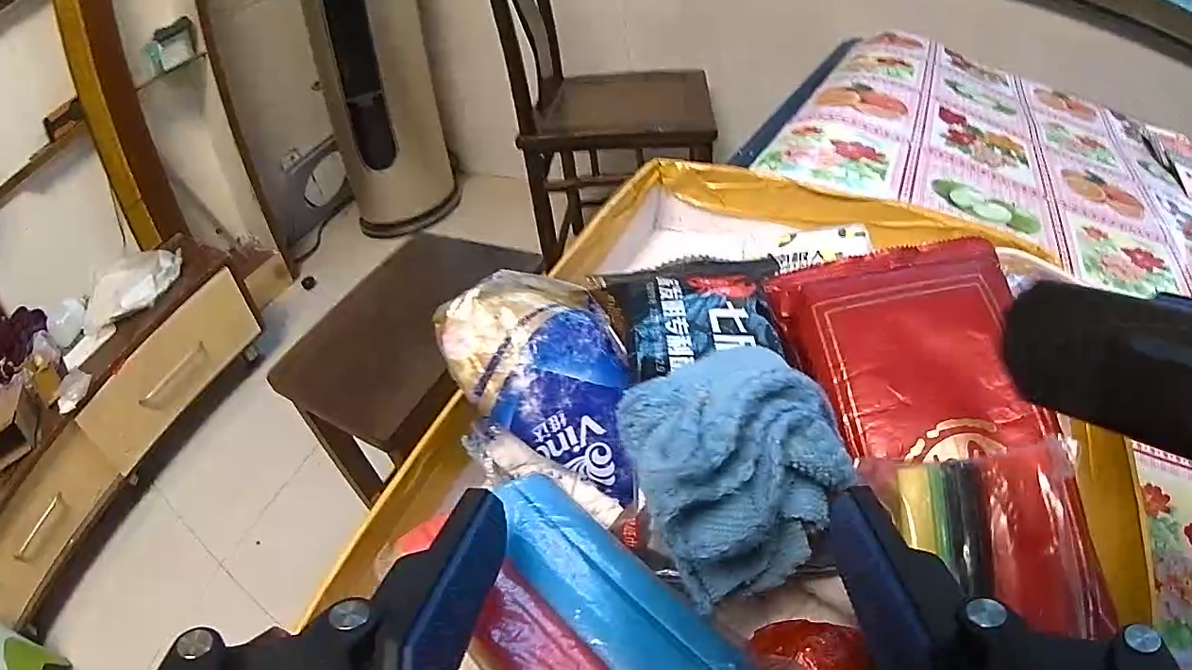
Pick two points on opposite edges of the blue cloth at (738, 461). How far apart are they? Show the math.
Real size ~ 5.8 cm
Endpoints: (698, 360), (785, 580)
Apparent size = sqrt((785 - 698)**2 + (580 - 360)**2) = 237 px
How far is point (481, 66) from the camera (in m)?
1.725
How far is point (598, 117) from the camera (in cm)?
118.4
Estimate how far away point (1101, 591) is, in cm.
10.4
